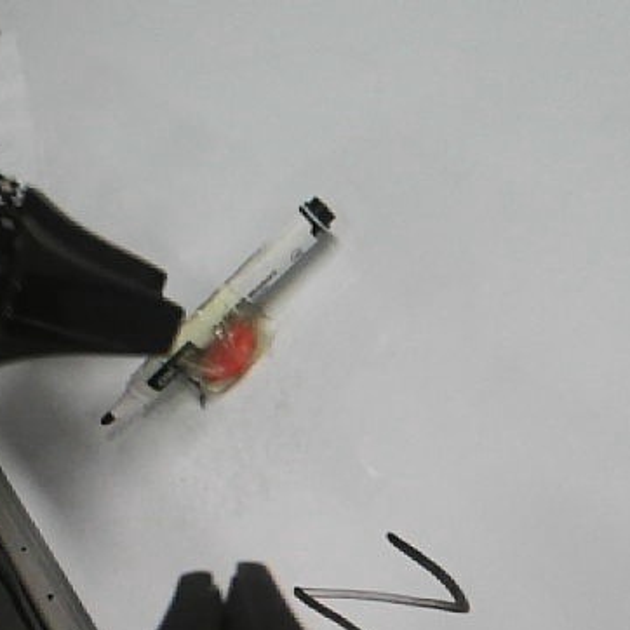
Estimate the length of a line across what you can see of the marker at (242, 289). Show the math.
Actual size ≈ 14.4 cm
Edges: (105, 425), (326, 207)
Size in the image = √((326 - 105)² + (425 - 207)²) = 310 px
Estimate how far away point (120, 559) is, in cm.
37.6
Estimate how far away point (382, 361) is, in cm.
32.6
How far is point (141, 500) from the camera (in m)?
0.380
